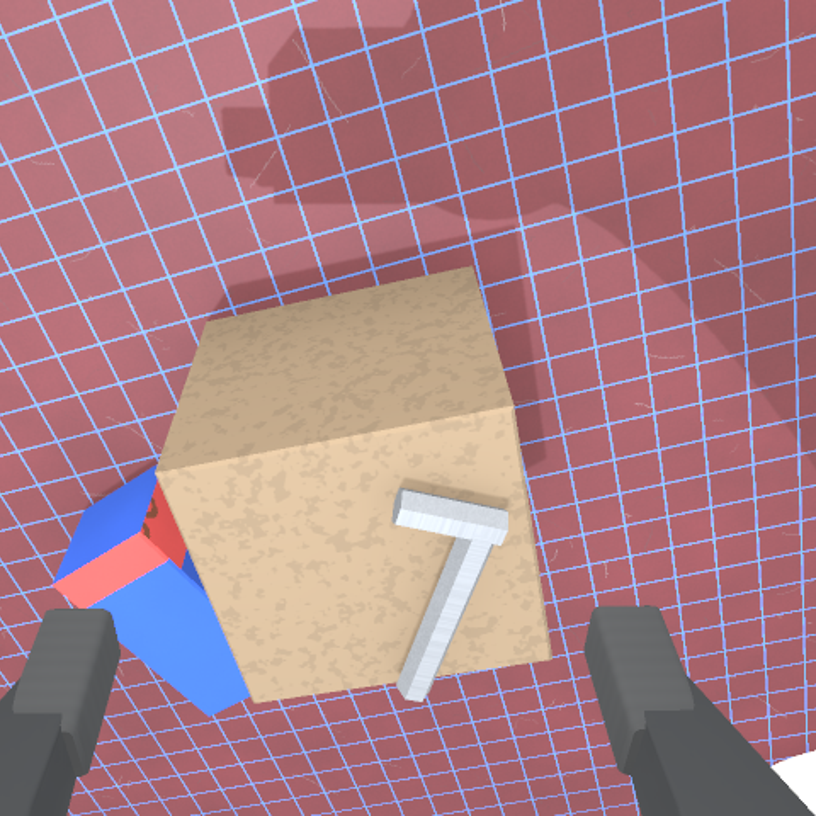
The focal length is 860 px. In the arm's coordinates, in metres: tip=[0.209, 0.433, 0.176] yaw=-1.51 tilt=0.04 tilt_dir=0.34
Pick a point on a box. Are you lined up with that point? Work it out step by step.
Box: pixel (328, 475)
Spot straight below the gripper: (354, 249)
Gap right in the image ≈ -0.005 m
Gap up in the image ≈ -0.022 m
Image right, in the arm's axes = (cos(yaw), sin(yaw)) = (cos(-1.51), sin(-1.51)) = (0.061, -0.998)
Image up, in the arm's axes = (-sin(yaw), cos(yaw)) = (0.998, 0.061)
Move = gap right × image right + gap up × image up = -0.005 × (0.061, -0.998) + (-0.022) × (0.998, 0.061) = (-0.022, 0.004) m
Goal = tip + move = (0.209, 0.433) + (-0.022, 0.004) = (0.187, 0.437) m
Distance to move = √((-0.022)² + 0.004²) = 0.022 m
Lined up (within 0.02 m)? 0.022 ≥ 0.02, so no
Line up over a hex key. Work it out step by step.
Hex key: pixel (453, 580)
Spot straight below the gripper: (354, 249)
Gap right in the image ≈ 0.021 m
Gap up in the image ≈ -0.044 m
Image right, in the arm's axes = (cos(yaw), sin(yaw)) = (cos(-1.51), sin(-1.51)) = (0.061, -0.998)
Image up, in the arm's axes = (-sin(yaw), cos(yaw)) = (0.998, 0.061)
Move = gap right × image right + gap up × image up = 0.021 × (0.061, -0.998) + (-0.044) × (0.998, 0.061) = (-0.043, -0.024) m
Goal = tip + move = (0.209, 0.433) + (-0.043, -0.024) = (0.166, 0.409) m
Distance to move = √((-0.043)² + (-0.024)²) = 0.049 m
Lined up before moving (within 0.02 m)? 0.049 ≥ 0.02, so no
